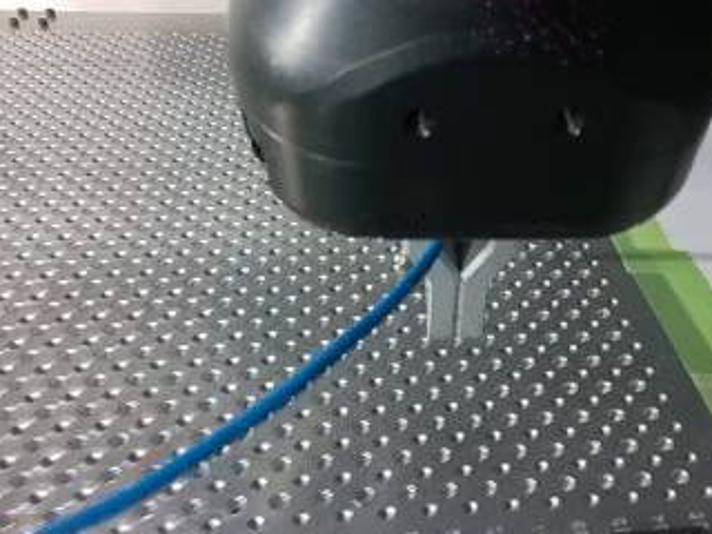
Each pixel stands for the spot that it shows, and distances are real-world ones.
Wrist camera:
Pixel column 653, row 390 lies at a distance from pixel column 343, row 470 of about 18.2 centimeters.
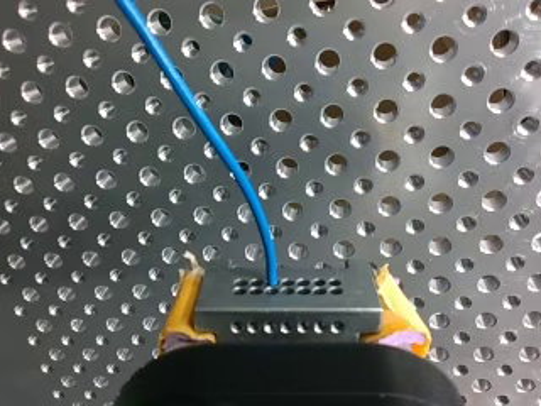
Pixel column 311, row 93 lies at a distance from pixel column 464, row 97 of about 5.5 centimeters.
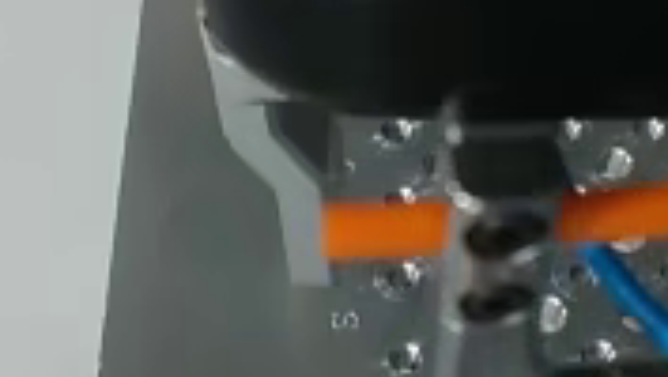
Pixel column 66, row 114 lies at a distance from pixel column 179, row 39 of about 3.3 centimeters.
